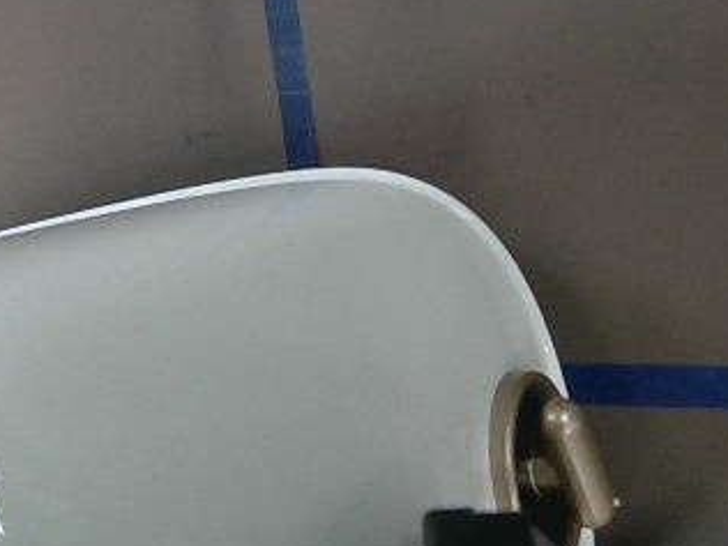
Comparing how far the surface at x=699, y=164 and the surface at x=1, y=74 are from the camera, the farther is the surface at x=1, y=74.
The z-distance from the camera to the surface at x=402, y=254 is 8.3 inches.
The surface at x=314, y=84 and the surface at x=74, y=448 sit about 5.9 inches from each other.
The distance from the camera to the surface at x=74, y=448 comes out to 5.5 inches.
Along the camera's viewing axis, the surface at x=385, y=395 is 7.4 inches out.
